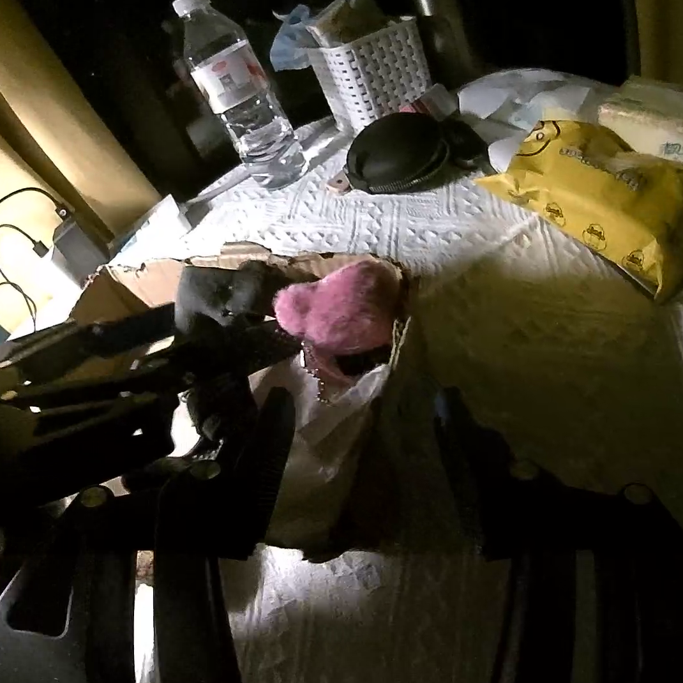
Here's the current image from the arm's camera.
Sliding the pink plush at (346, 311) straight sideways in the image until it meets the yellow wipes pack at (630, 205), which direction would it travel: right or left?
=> Right
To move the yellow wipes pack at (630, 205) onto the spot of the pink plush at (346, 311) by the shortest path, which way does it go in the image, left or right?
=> Left
